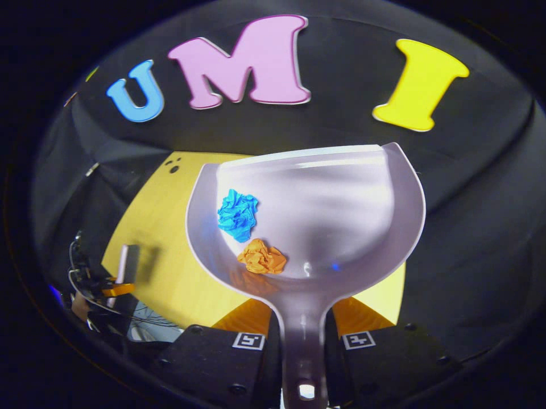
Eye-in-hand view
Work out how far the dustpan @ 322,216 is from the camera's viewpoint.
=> approx. 16.5cm
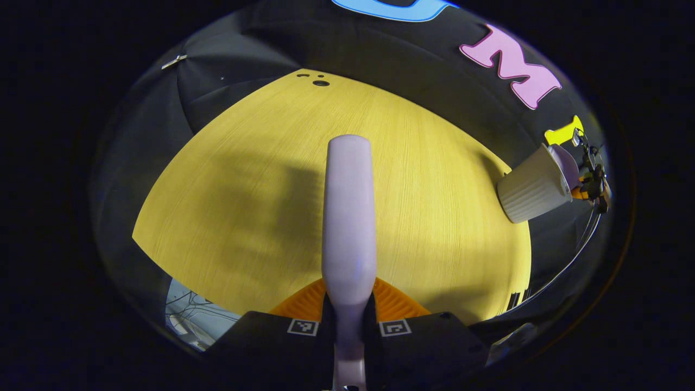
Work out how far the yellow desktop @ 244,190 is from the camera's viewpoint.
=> approx. 23.3cm
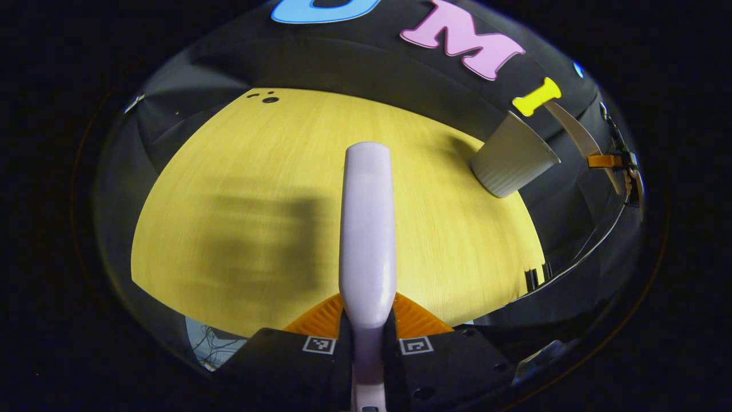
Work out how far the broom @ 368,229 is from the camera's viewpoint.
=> approx. 11.5cm
